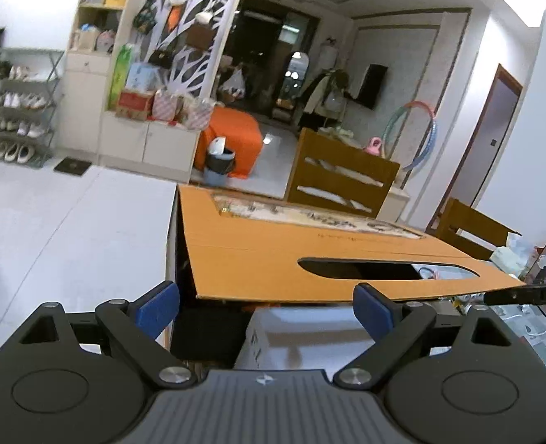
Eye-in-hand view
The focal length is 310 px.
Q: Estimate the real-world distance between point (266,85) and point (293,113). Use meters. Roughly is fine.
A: About 0.7 meters
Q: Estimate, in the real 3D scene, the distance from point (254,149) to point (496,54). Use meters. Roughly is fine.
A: About 2.6 meters
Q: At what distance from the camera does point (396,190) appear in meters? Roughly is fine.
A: About 2.9 meters
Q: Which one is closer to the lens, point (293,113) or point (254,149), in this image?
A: Point (254,149)
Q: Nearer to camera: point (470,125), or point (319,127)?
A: Point (470,125)
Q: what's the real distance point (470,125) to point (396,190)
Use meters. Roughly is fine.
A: About 1.0 meters
